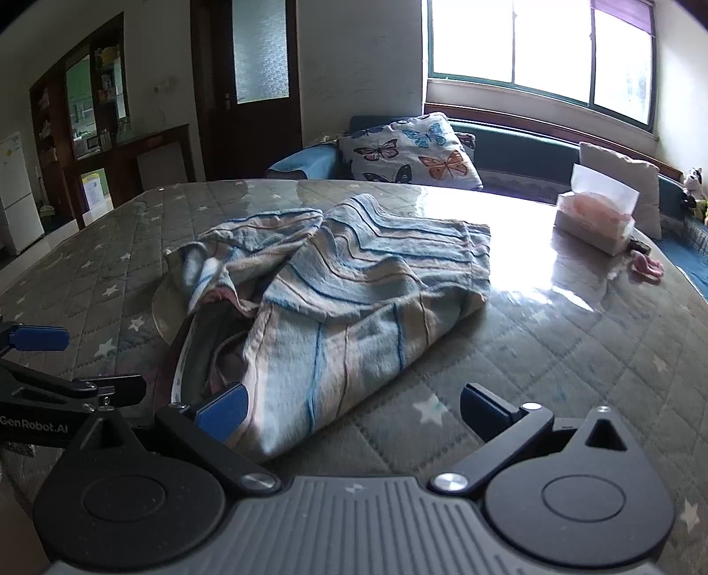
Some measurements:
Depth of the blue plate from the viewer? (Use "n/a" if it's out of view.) n/a
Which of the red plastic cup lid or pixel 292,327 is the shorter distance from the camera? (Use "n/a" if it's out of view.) n/a
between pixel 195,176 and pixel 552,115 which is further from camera Pixel 195,176
